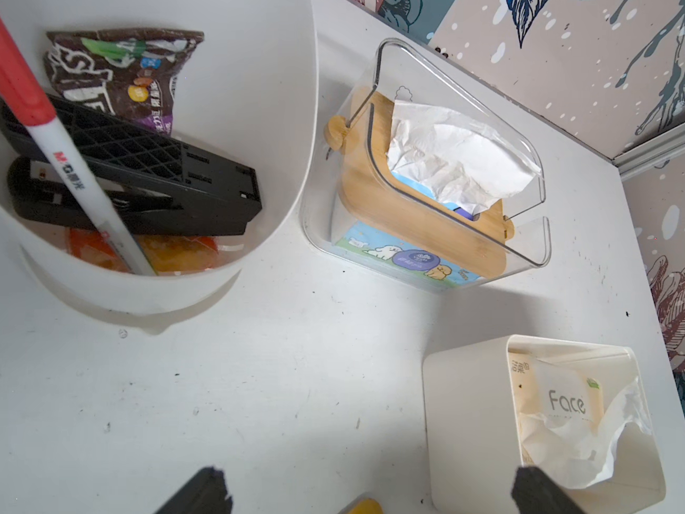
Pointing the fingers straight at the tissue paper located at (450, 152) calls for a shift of 0.057 m right and 0.049 m up.
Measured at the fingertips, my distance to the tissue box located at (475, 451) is 0.191 m.
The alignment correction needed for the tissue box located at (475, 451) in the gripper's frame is 0.075 m right and 0.132 m down.
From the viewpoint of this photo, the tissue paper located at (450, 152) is 0.260 m away.
